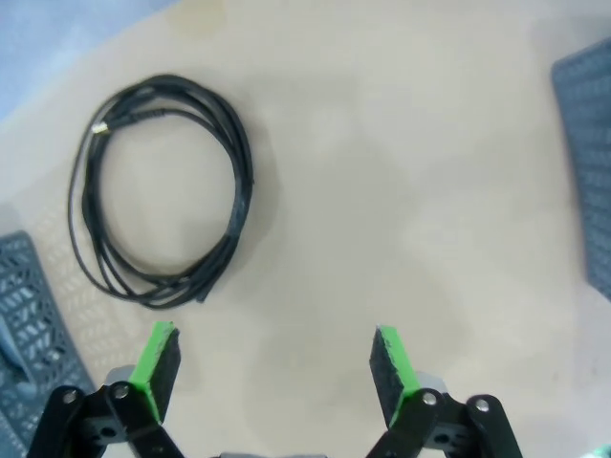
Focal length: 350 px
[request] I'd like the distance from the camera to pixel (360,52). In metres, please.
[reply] 0.217m.
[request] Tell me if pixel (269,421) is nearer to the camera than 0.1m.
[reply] No.
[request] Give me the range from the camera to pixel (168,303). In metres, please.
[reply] 0.261m.
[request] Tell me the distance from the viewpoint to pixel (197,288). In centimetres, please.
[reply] 25.2cm.
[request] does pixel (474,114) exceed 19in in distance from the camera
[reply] No.
